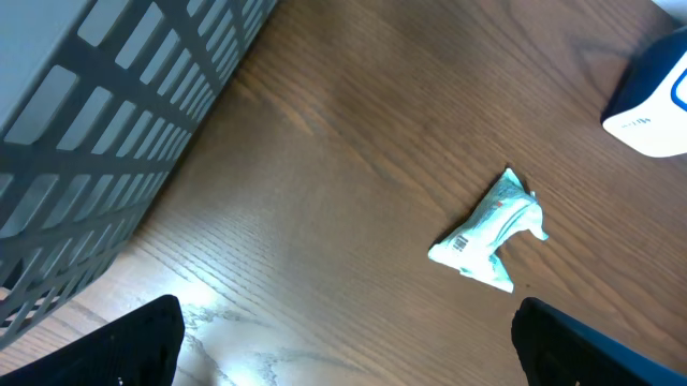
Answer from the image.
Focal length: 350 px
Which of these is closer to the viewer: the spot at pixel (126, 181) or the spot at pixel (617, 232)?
The spot at pixel (126, 181)
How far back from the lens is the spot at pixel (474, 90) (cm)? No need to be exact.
About 38 cm
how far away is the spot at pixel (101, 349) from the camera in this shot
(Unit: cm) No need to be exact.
About 7 cm
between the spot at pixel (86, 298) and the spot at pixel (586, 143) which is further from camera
The spot at pixel (586, 143)
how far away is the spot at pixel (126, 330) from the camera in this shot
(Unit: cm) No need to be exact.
About 7 cm
